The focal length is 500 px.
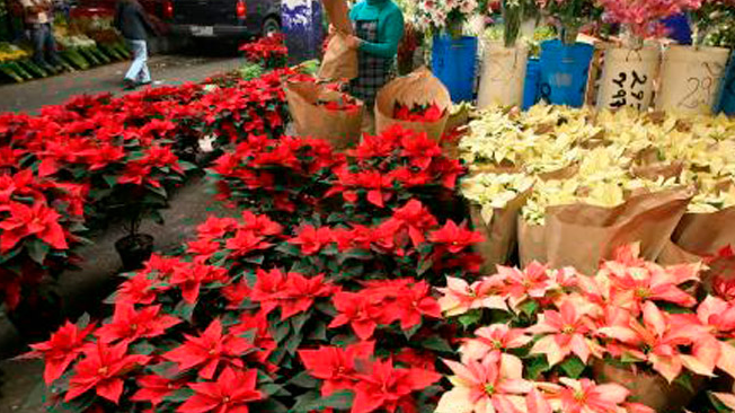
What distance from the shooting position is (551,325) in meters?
1.37

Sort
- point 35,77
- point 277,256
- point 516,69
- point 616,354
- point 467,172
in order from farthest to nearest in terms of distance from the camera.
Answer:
point 35,77 > point 516,69 > point 467,172 > point 277,256 > point 616,354

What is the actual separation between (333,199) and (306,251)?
0.81 meters

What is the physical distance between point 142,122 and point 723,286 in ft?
12.8

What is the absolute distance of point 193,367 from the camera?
1.64 m

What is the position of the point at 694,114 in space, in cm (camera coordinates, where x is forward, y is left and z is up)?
(297, -192, 54)

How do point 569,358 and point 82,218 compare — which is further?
point 82,218

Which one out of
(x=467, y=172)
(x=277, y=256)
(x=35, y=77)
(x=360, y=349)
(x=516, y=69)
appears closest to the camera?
(x=360, y=349)

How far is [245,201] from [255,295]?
4.35 ft

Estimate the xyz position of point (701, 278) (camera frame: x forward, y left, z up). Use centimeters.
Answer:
(175, -115, -25)

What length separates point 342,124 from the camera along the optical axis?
3.24m

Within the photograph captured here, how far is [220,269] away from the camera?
204cm

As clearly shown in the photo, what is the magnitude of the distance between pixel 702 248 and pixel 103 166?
288 cm

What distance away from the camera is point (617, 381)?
1377 millimetres

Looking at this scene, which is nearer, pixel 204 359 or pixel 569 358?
pixel 569 358

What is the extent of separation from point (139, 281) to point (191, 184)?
10.4 feet

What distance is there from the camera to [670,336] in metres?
1.28

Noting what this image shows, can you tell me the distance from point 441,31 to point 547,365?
323cm

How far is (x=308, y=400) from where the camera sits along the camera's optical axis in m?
1.58

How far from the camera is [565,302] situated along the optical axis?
1.41 m

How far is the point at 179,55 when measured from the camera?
40.6 feet

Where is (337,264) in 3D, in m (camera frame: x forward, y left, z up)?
(2.05, 0.12, -0.24)
